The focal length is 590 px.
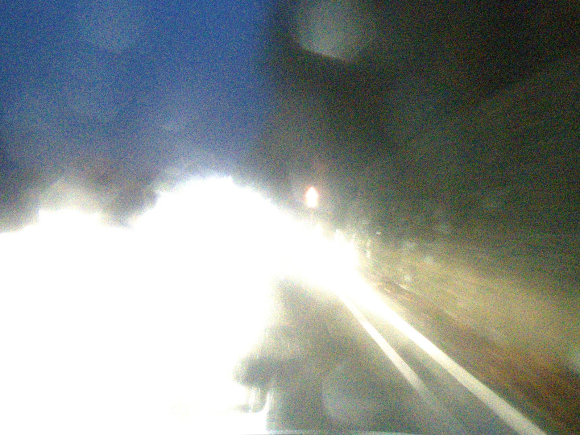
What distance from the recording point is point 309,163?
146 ft

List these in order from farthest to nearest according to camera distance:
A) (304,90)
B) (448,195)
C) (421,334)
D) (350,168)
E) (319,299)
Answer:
1. (350,168)
2. (304,90)
3. (319,299)
4. (448,195)
5. (421,334)

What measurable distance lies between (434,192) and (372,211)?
598 centimetres

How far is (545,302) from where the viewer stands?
5.71m

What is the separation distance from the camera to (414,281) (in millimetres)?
10680

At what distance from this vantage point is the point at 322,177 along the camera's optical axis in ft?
146

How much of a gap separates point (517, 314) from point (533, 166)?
1.52 meters

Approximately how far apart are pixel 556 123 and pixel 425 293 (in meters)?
4.39

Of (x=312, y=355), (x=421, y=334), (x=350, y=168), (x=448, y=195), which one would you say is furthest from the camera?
(x=350, y=168)

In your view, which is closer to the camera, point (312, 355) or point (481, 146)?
point (312, 355)

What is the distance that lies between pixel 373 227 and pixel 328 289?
160 inches

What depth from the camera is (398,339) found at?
7083mm

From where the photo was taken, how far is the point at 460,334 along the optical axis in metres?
7.14

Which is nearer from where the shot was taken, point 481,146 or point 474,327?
point 474,327

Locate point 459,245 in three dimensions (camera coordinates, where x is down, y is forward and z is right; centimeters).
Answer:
(38, 843, 244)

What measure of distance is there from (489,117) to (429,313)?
2710 mm

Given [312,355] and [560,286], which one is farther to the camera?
[312,355]

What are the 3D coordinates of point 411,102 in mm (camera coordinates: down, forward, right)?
(-4403, 23479, 4897)

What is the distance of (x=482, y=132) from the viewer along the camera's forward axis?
806 cm

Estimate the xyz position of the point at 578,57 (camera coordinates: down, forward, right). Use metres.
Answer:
(-1.46, 5.61, 2.75)

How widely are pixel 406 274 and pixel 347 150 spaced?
28.3 metres

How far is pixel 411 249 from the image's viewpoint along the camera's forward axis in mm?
11225

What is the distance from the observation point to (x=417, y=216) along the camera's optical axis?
11.1m
